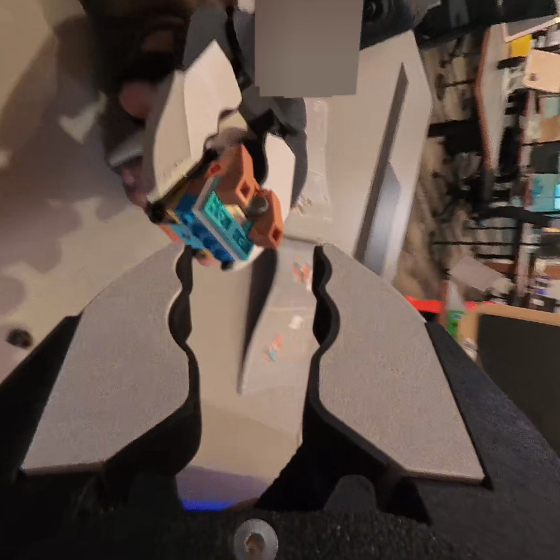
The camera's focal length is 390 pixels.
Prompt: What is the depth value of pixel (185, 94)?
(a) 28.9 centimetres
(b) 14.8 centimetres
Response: b

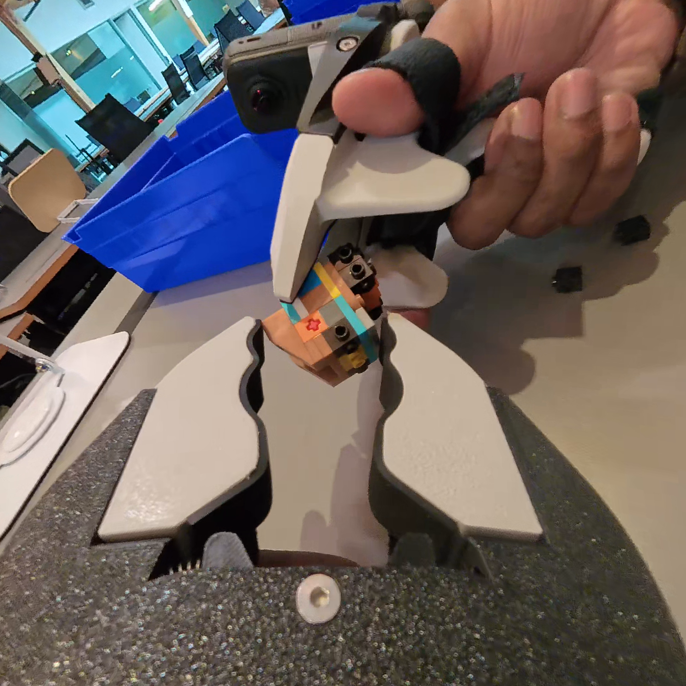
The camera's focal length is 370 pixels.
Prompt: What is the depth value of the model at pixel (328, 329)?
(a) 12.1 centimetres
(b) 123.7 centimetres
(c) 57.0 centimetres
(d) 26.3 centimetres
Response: a

